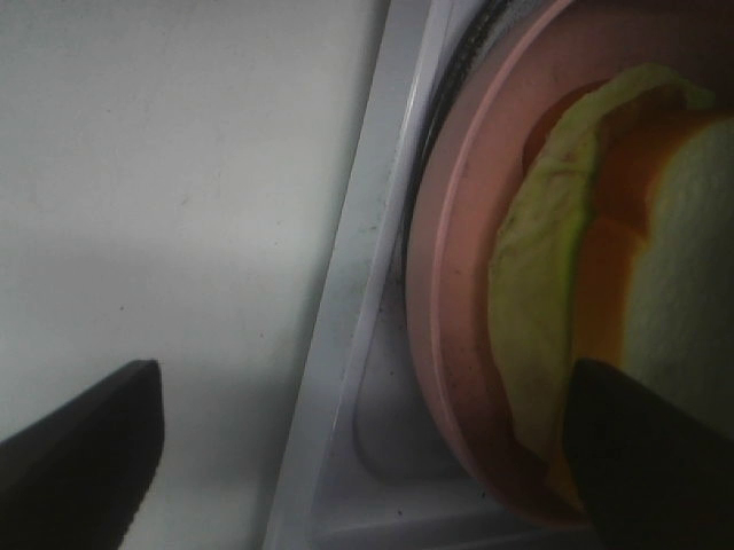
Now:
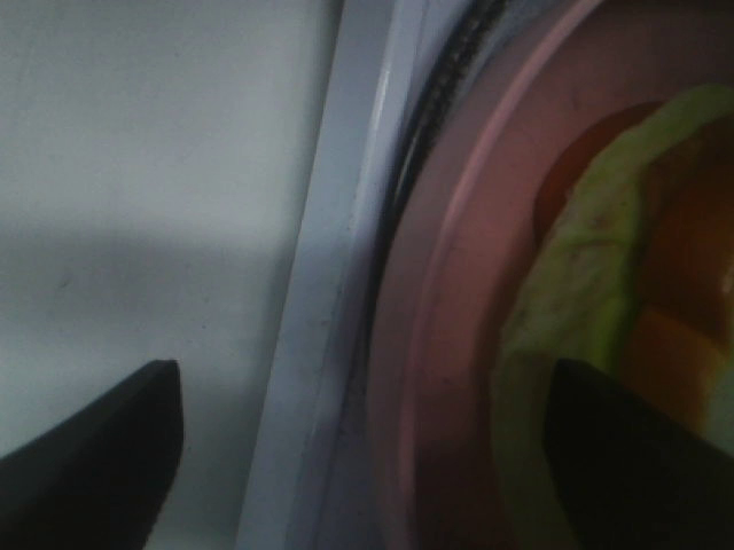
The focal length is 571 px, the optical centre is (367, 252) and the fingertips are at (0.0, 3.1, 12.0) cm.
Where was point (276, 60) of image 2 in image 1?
[336, 46]
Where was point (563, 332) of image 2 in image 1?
[540, 234]
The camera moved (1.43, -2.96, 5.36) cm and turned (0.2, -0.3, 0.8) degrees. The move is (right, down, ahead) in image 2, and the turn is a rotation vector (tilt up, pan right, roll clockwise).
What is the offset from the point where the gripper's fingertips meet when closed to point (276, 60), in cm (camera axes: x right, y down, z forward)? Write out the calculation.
Same point in image 1: (336, 46)
Lens distortion: small
With the camera's turn undone = (336, 46) rotated by (-0.2, 0.3, -0.8) degrees = (336, 49)
Shift in x = 336 - 276 = 60 px
Pixels from centre = 336 - 367 = -31 px
Depth = (focal length × move right - pixels from centre × move ahead) / shift = (571 × 1.43 - (-31) × 5.36) / 60 = (816.53 - (-166.16)) / 60 = 982.69 / 60 = 16.4 cm
Right of the camera = (x - centre x) × depth / focal length = (276 - 367) × 16.4 / 571 = -2.6 cm
Down from the camera = (y - centre y) × depth / focal length = (60 - 252) × 16.4 / 571 = -5.5 cm
Offset = (right, down, depth) - fingertips = (-2.6, -5.5, 16.4) - (0.0, 3.1, 12.0) = (-2.6, -8.6, 4.4) cm
If I closed now, would that point be between the fingertips? no
